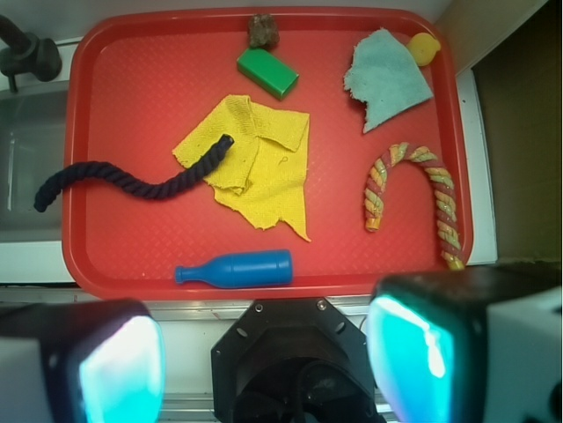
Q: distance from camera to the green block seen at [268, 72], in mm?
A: 329 mm
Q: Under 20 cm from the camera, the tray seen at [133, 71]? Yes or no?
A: no
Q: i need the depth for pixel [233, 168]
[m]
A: 0.325 m
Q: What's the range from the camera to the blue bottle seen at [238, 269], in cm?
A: 29.5 cm
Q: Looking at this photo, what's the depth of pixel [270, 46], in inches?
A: 13.3 in
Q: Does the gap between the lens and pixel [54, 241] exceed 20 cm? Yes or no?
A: yes
